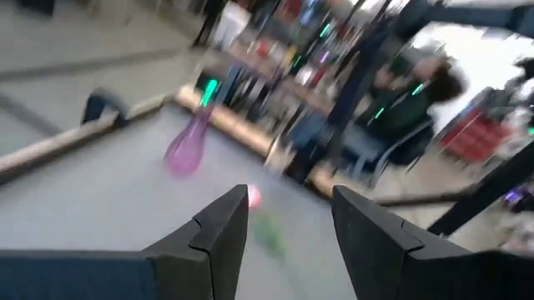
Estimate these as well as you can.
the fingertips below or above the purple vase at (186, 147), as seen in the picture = below
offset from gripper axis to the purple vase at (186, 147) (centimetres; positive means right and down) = (-16.6, 10.8)
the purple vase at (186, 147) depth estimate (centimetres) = 50.5
